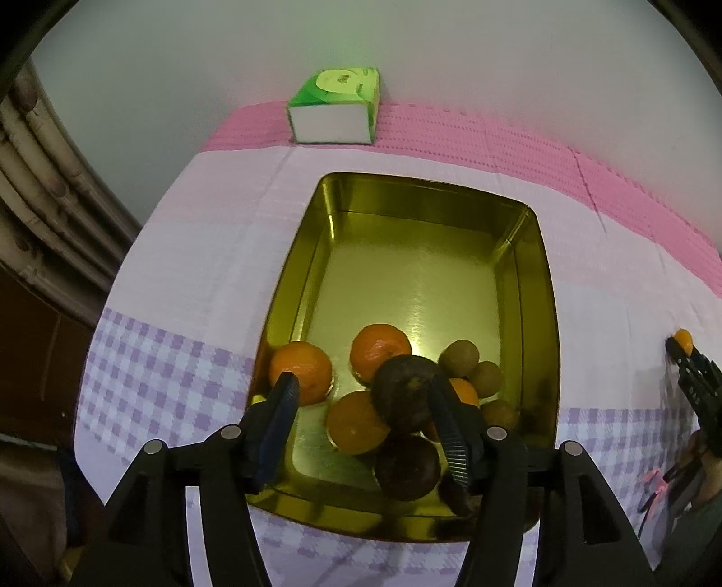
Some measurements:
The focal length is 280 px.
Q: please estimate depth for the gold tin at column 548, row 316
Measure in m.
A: 0.151 m from the camera.
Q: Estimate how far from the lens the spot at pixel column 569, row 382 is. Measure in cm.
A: The spot at pixel column 569, row 382 sits about 17.1 cm away.
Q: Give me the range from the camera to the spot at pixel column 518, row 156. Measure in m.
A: 0.282 m, roughly.
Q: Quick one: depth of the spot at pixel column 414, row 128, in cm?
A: 30.2 cm.
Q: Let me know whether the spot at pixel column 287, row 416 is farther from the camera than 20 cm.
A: Nope
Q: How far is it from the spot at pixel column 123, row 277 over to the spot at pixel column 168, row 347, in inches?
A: Close to 5.0 in.
